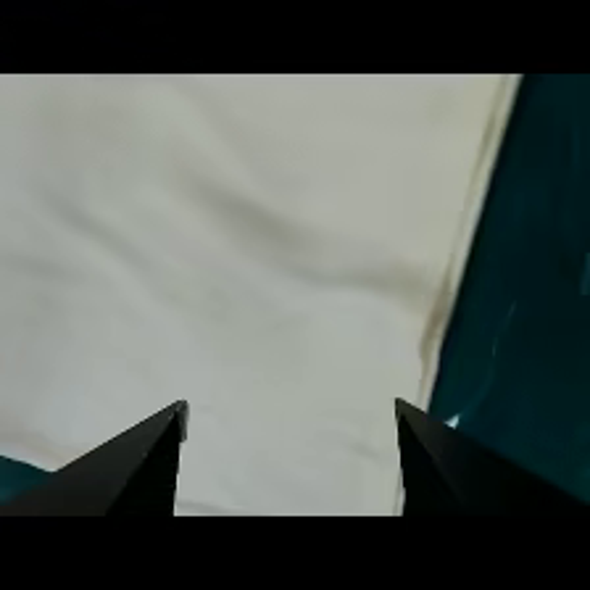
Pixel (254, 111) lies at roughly 0.285 m from the camera.
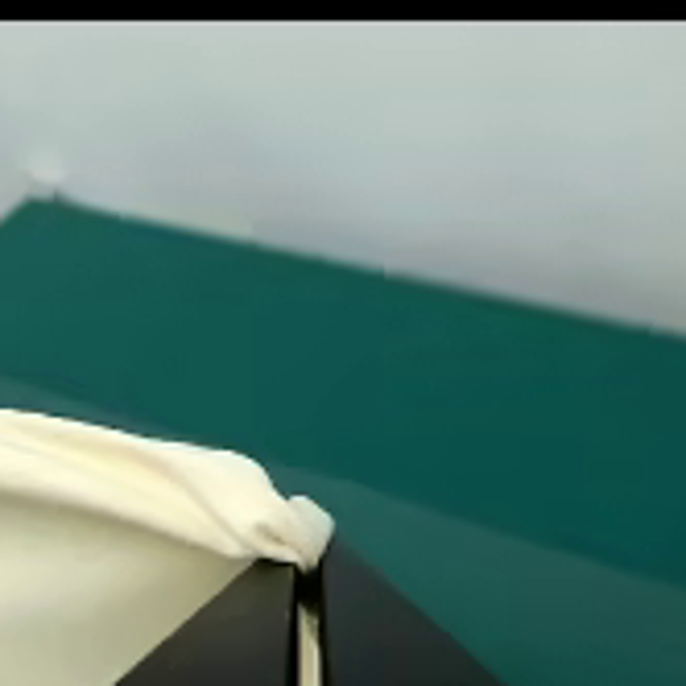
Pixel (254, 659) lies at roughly 0.113 m from the camera.
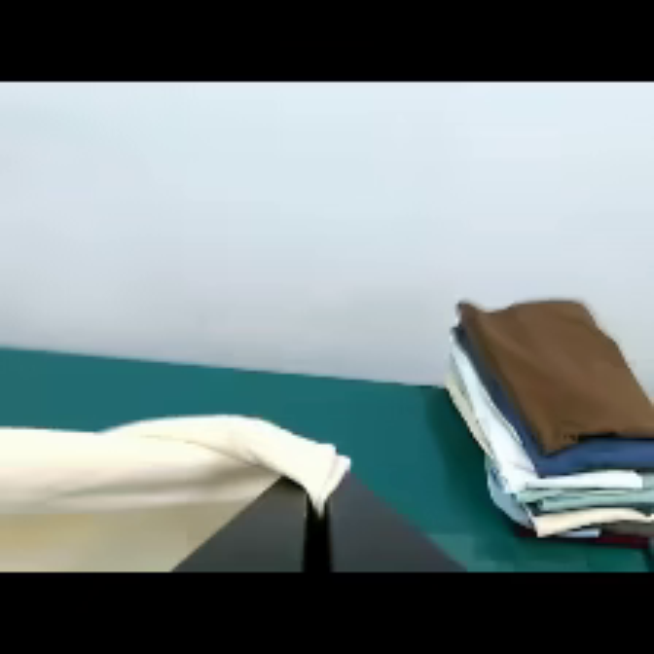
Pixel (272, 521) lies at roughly 0.122 m from the camera.
